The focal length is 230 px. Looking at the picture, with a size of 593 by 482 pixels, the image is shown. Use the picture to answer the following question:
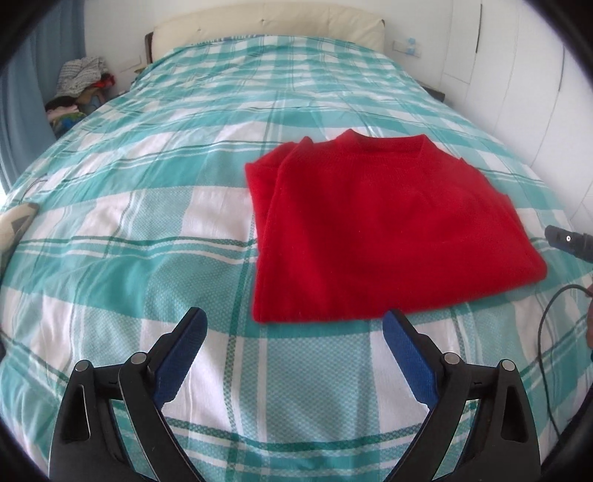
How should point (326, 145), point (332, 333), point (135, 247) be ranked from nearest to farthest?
point (332, 333), point (135, 247), point (326, 145)

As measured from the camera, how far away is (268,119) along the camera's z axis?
36.9 centimetres

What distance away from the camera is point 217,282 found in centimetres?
17.9

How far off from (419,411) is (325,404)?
68mm

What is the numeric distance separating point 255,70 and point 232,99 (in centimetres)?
56.8

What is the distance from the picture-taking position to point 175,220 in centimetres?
22.4

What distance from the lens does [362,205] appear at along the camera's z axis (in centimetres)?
22.7

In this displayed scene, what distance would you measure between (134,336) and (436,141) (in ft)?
1.795

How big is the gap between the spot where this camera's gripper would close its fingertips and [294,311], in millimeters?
25

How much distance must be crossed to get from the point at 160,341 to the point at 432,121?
2.119 feet

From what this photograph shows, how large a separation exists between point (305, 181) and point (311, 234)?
7.7 centimetres

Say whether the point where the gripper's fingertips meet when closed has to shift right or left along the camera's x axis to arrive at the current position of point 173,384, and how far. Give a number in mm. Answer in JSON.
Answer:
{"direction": "left", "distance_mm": 45}

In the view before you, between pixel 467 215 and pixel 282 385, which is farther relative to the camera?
pixel 467 215

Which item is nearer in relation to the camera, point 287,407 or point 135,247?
point 287,407

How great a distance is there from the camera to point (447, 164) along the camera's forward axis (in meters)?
0.283

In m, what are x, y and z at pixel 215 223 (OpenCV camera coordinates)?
(-0.079, -0.022, 0.224)

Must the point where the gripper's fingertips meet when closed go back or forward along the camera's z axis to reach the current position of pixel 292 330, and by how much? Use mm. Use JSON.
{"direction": "forward", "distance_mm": 23}

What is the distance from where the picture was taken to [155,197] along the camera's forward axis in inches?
9.53

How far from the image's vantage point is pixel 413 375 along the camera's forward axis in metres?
0.072

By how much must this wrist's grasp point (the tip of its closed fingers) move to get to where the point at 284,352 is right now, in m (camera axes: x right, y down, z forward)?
(-0.005, 0.038, 0.012)

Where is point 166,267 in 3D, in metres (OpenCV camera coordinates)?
(-0.115, 0.020, 0.184)

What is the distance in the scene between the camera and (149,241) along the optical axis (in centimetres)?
20.5

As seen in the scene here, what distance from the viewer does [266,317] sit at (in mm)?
150

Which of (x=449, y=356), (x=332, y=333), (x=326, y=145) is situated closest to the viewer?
(x=449, y=356)

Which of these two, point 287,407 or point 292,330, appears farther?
point 292,330

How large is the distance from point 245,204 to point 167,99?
2.197 ft

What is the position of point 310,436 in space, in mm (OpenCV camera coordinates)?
(11, 117, 104)
